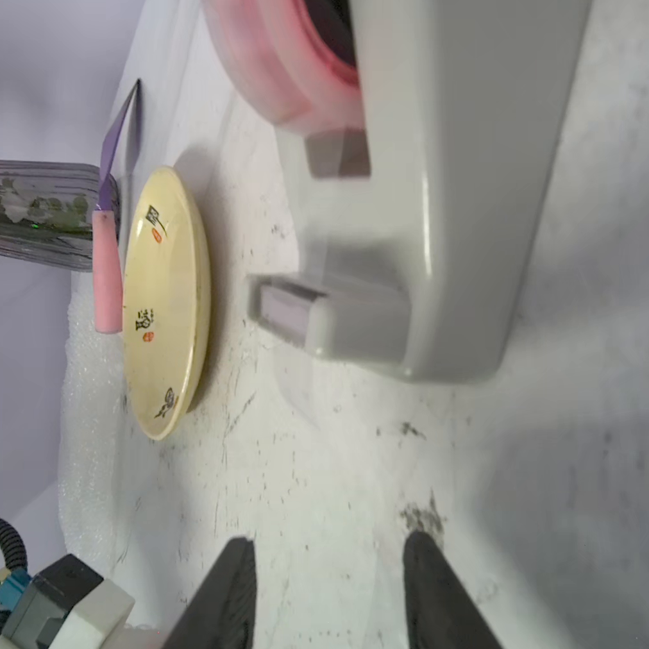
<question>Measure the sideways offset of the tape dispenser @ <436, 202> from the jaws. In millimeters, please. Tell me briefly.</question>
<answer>20 millimeters to the right, more or less.</answer>
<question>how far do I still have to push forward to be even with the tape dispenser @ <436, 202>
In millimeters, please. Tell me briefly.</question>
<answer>The tape dispenser @ <436, 202> is 17 millimeters ahead.</answer>
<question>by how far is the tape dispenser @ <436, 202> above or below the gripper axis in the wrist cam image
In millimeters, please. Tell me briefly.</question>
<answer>Jog 70 millimeters up.</answer>
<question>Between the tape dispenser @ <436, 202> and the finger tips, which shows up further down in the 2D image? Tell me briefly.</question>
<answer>The finger tips are further down in the 2D image.</answer>
